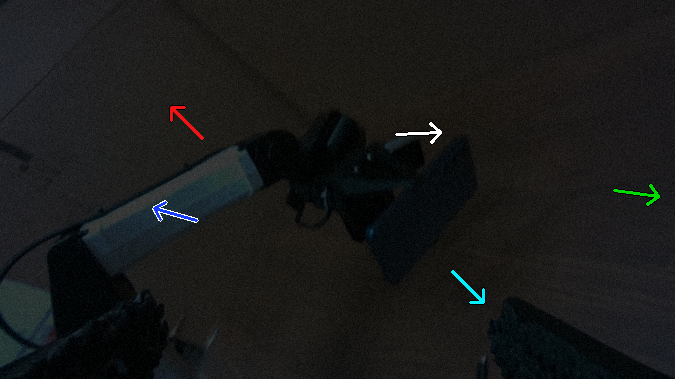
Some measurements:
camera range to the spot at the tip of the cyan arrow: 44 cm
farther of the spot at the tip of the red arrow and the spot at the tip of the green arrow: the spot at the tip of the red arrow
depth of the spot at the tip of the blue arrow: 35 cm
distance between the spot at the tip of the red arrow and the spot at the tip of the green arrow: 101 cm
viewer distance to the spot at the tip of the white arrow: 69 cm
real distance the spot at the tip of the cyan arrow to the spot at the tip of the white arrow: 36 cm
